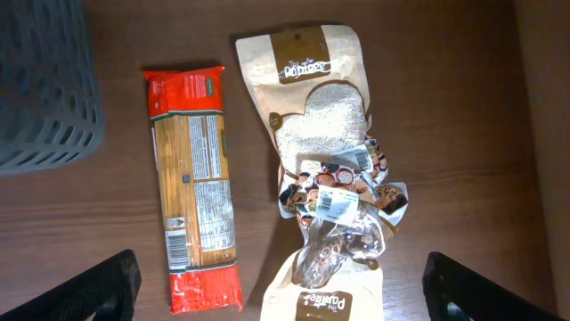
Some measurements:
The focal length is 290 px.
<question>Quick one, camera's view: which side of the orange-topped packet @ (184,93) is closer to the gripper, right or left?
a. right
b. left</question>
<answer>a</answer>
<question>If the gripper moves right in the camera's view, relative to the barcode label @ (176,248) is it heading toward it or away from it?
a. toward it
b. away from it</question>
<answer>b</answer>
